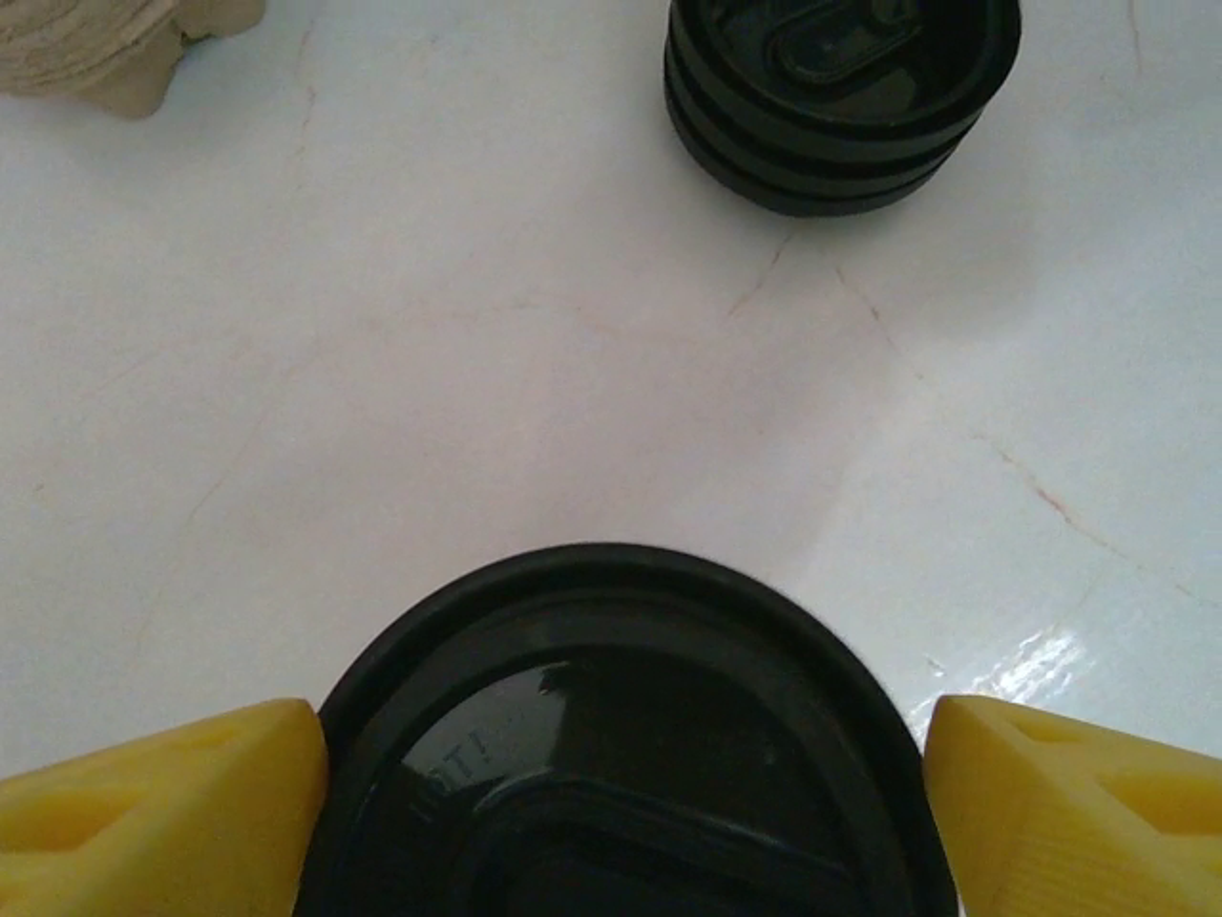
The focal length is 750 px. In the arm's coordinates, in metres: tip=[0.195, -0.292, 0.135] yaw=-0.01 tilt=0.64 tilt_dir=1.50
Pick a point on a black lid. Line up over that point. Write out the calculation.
Black lid: pixel (596, 730)
Spot straight below the gripper: (624, 736)
Offset right in the image: about -0.003 m
Offset up in the image: about 0.002 m
Image right, in the arm's axes = (cos(yaw), sin(yaw)) = (cos(-0.01), sin(-0.01)) = (1.000, -0.010)
Image up, in the arm's axes = (-sin(yaw), cos(yaw)) = (0.010, 1.000)
Move = offset right * image right + offset up * image up = -0.003 * (1.000, -0.010) + 0.002 * (0.010, 1.000) = (-0.003, 0.002) m
Goal = tip + move = (0.195, -0.292) + (-0.003, 0.002) = (0.192, -0.290) m
Length of the move = sqrt((-0.003)^2 + 0.002^2) = 0.004 m
Already lined up (within 0.02 m)? 0.004 < 0.02, so yes
